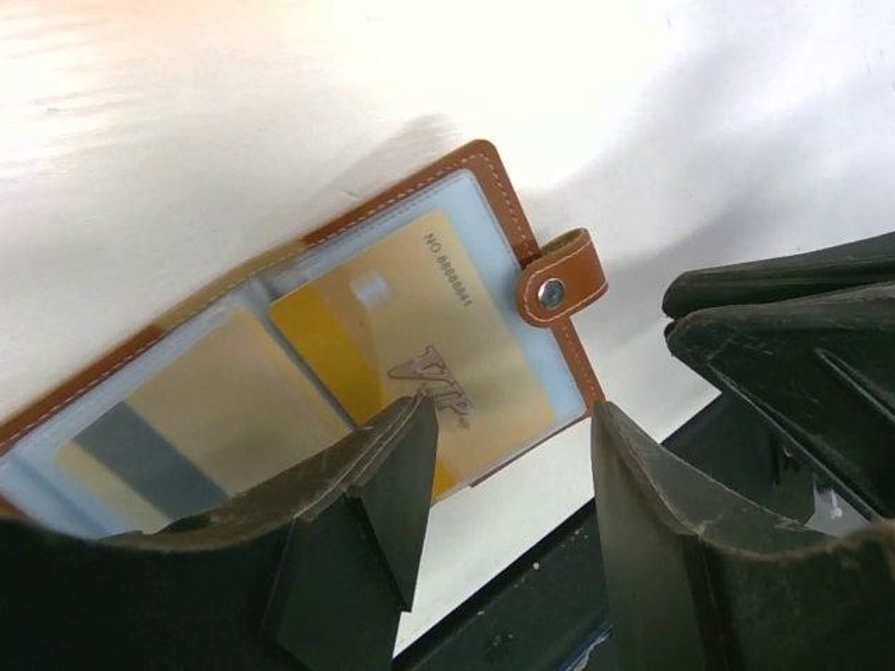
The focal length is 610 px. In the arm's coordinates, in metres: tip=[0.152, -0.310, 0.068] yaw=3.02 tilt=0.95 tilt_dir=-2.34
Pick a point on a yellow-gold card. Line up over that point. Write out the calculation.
Yellow-gold card: pixel (396, 329)
Where the gripper would land: (420, 376)
Error right in the picture ≈ -0.008 m
Error up in the picture ≈ 0.015 m
Picture right, in the arm's axes = (cos(yaw), sin(yaw)) = (cos(3.02), sin(3.02)) = (-0.993, 0.121)
Picture up, in the arm's axes = (-sin(yaw), cos(yaw)) = (-0.121, -0.993)
Move = error right · picture right + error up · picture up = -0.008 · (-0.993, 0.121) + 0.015 · (-0.121, -0.993) = (0.006, -0.016) m
Goal = tip + move = (0.152, -0.310) + (0.006, -0.016) = (0.158, -0.326) m
Distance to move = √(0.006² + (-0.016)²) = 0.017 m
Lined up before the move (within 0.02 m)? 0.017 < 0.02, so yes
